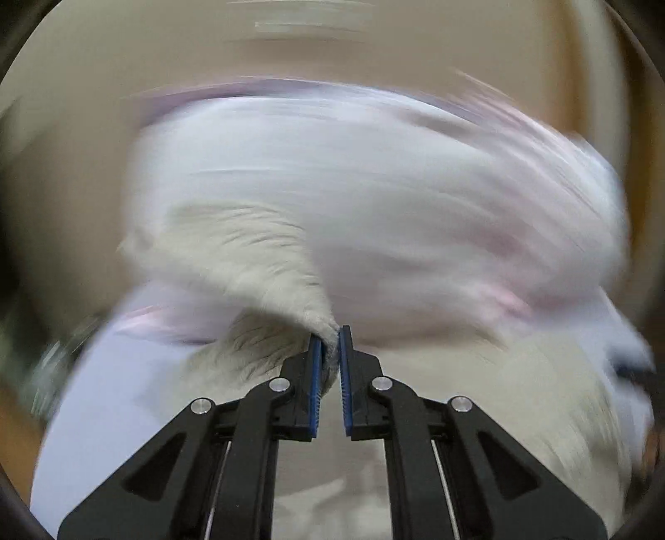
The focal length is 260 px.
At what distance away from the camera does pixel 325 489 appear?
0.18 metres

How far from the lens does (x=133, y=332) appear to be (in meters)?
0.33

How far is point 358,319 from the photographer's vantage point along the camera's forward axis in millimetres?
344

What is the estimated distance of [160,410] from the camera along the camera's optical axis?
0.734 ft

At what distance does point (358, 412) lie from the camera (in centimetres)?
6.3

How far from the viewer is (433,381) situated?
0.29 metres

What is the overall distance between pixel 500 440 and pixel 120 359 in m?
0.44

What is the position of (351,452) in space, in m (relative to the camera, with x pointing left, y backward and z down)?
(-0.022, -0.214, 0.183)

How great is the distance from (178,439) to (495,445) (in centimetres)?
7.9

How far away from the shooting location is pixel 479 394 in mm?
279

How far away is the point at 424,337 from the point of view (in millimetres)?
364

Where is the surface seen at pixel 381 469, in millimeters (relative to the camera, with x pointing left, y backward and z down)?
(-51, -196, 196)

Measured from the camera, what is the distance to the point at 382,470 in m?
0.20

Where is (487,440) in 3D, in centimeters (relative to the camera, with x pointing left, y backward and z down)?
(-3.9, -4.5, 4.2)
